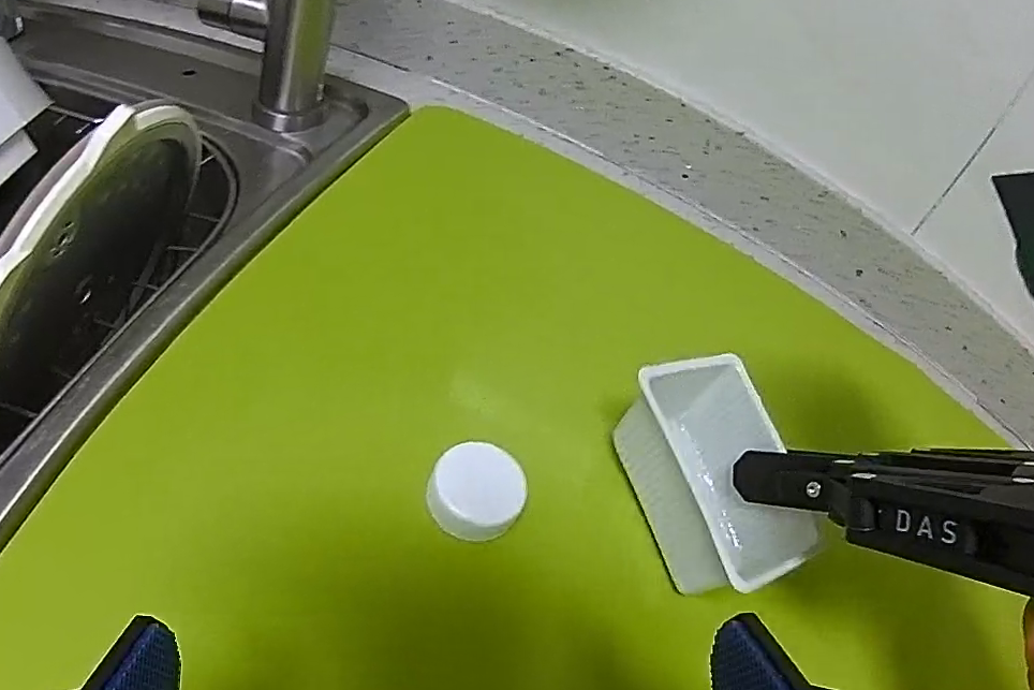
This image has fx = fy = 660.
(1) To place the tall faucet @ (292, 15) at the round white cap @ (477, 489), which direction across the image would it travel, left or right?
Solution: right
(2) Toward the round white cap @ (477, 489) in the image: is the tall faucet moved up or down?
Solution: down
(3) Would you say the round white cap @ (477, 489) is wider than 0.05m? (Y/N)
Solution: N
